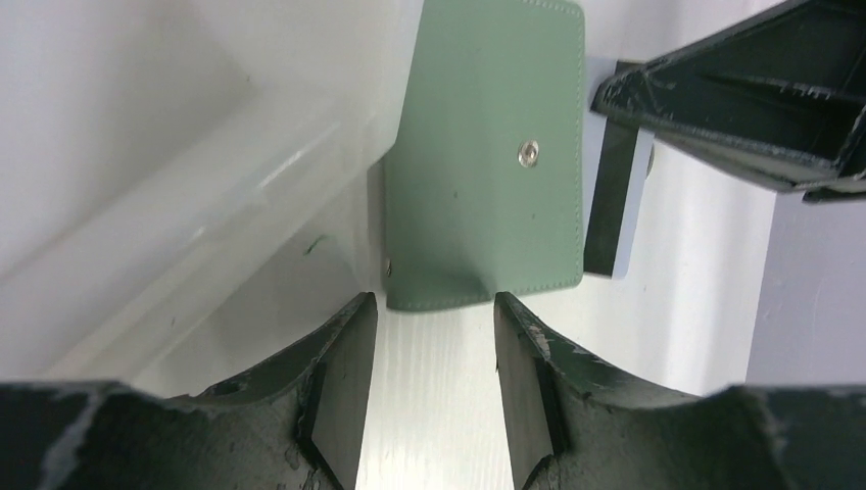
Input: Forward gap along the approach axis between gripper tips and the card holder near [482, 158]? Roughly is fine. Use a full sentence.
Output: Moving straight along its axis, the tool tip reaches the level of the card holder near [482, 158] after 0.04m.
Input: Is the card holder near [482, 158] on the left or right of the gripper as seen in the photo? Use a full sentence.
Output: Horizontally, the card holder near [482, 158] is offset from the gripper to the right.
